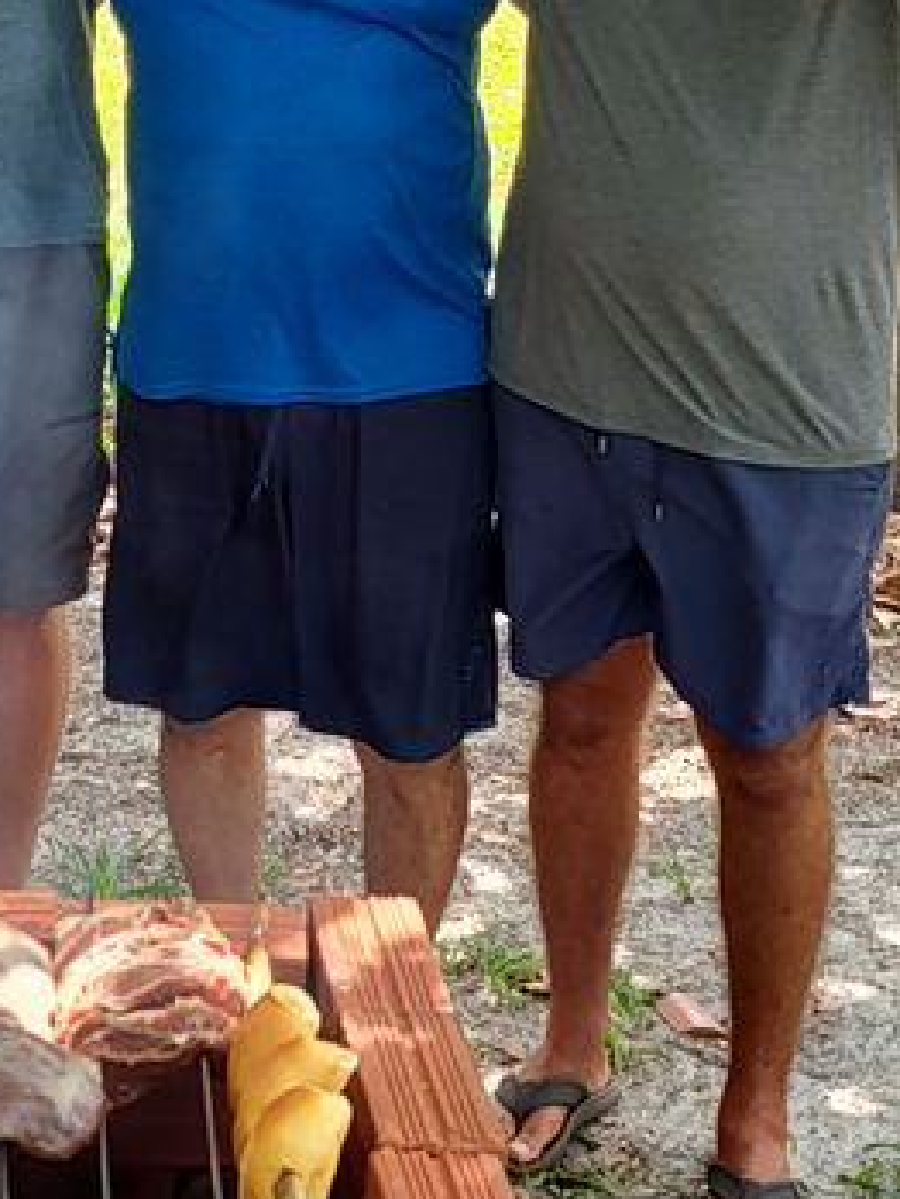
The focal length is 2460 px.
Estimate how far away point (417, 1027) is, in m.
2.760
